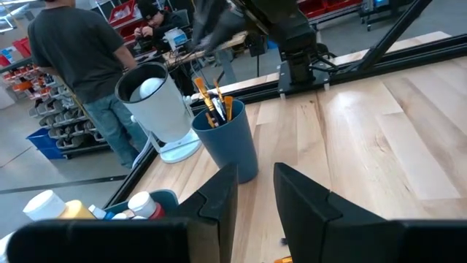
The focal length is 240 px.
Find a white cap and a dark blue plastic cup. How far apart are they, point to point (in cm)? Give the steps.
White cap: at (141, 204), depth ≈ 27.8 cm
Dark blue plastic cup: at (228, 139), depth ≈ 33.7 cm
Offset in the image plane ≈ 12.5 cm
Depth offset = 33.7 - 27.8 = 5.9 cm
Straight-line distance = √(offset in the image plane² + depth offset²) = √(12.5² + 5.9²) = 13.8 cm
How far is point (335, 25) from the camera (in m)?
3.957
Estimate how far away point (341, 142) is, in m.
0.397
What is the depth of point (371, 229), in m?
0.041
